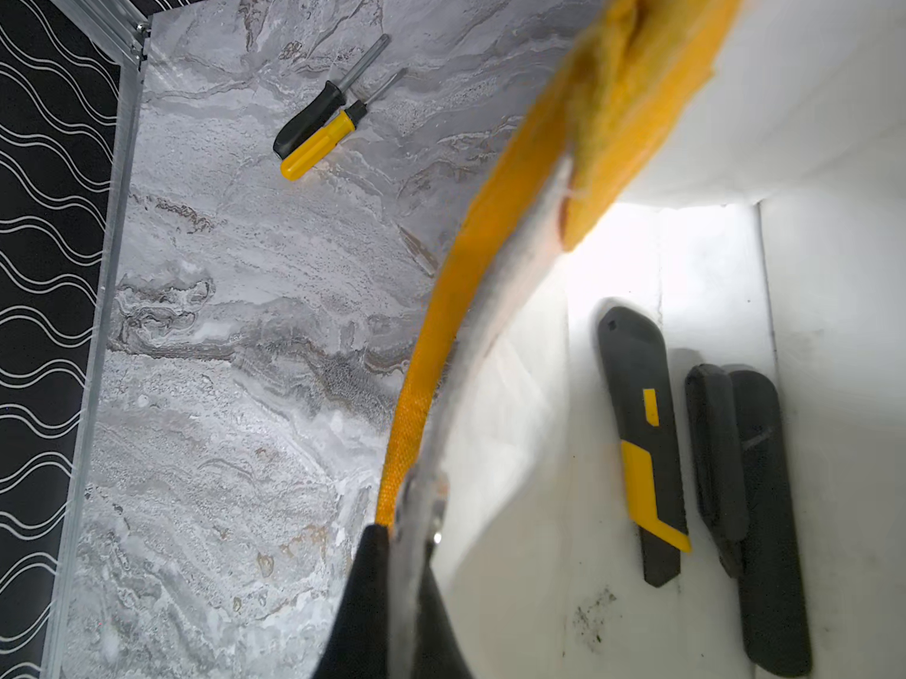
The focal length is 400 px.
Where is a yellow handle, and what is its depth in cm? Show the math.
Pixel: (322, 141)
Edges: (283, 176), (349, 118)
Size in the image = sqrt((349 - 283)**2 + (176 - 118)**2) = 88 px
Actual size ~ 7.4 cm
Distance from the camera = focal length * actual size / size in the image = 400 * 7.4 / 88 = 33.6 cm
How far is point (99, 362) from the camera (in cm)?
38.2
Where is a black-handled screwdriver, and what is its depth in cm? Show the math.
Pixel: (322, 107)
Edges: (276, 154), (389, 36)
Size in the image = sqrt((389 - 276)**2 + (154 - 36)**2) = 163 px
Actual size ~ 14.6 cm
Distance from the camera = focal length * actual size / size in the image = 400 * 14.6 / 163 = 35.8 cm
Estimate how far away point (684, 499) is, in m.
0.256
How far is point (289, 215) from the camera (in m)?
0.355
